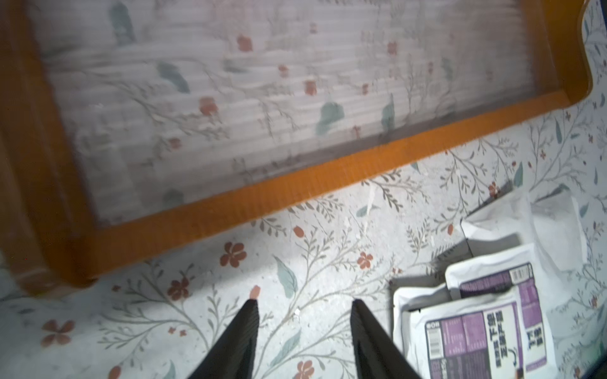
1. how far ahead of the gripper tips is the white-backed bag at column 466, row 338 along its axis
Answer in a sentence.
Only counting the approach direction, the white-backed bag at column 466, row 338 is forward of the fingertip plane by 0.041 meters.
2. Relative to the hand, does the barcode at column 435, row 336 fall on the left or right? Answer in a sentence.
With respect to the fingers, the barcode at column 435, row 336 is located on the right.
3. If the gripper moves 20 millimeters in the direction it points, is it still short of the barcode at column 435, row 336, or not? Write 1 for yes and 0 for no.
1
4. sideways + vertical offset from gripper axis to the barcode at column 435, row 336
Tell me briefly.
Move 0.106 meters right and 0.088 meters down.
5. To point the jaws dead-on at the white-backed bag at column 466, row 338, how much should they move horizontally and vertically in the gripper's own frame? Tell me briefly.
Go 0.135 meters right and 0.094 meters down.
